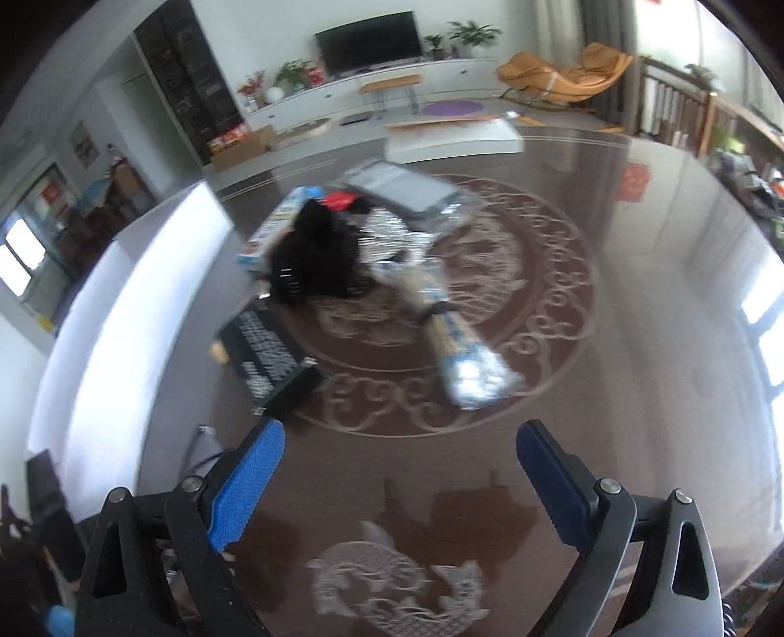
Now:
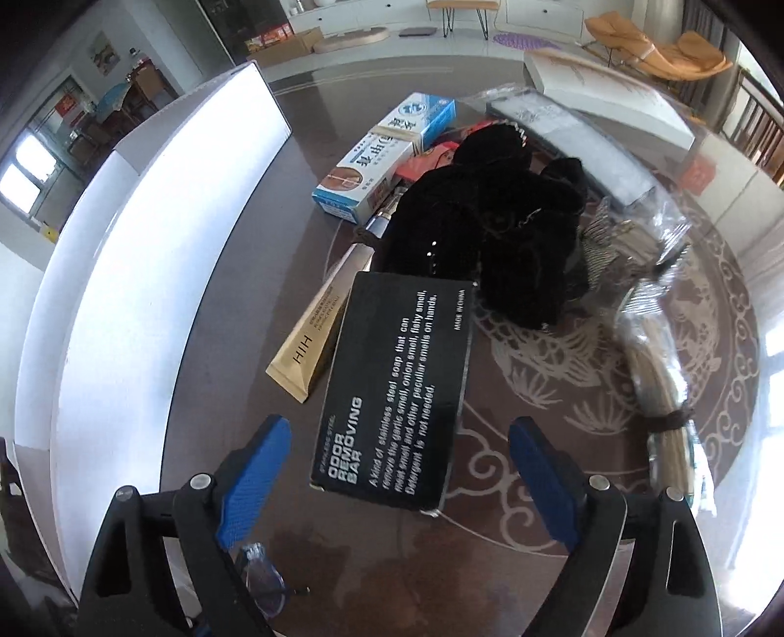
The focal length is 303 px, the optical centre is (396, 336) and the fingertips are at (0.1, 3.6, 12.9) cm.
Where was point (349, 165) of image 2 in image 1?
[255, 240]
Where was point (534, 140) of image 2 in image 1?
[367, 194]
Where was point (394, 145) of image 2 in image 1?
[280, 223]
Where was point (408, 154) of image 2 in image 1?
[287, 226]
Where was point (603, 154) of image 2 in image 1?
[414, 187]
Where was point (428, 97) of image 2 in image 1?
[304, 189]
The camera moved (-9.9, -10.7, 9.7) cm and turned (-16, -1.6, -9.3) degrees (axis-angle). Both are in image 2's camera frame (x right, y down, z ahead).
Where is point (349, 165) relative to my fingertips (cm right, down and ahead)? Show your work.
In image 1: (255, 240)
Lens distortion: too large to triangulate
Depth by eye ≈ 17.6 cm
Right of the camera ≈ -3.1 cm
Down from the camera ≈ -11.3 cm
Offset = (right, down, depth) - fingertips = (-3.1, -11.3, 17.6) - (0.1, 3.6, 12.9) = (-3.2, -14.9, 4.7) cm
Between the fingers? no
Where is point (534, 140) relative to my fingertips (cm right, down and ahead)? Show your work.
In image 1: (367, 194)
Lens distortion: too large to triangulate
Depth by eye ≈ 18.2 cm
Right of the camera ≈ 10.8 cm
Down from the camera ≈ -15.4 cm
Offset = (right, down, depth) - fingertips = (10.8, -15.4, 18.2) - (0.1, 3.6, 12.9) = (10.7, -19.0, 5.3) cm
Between the fingers? no
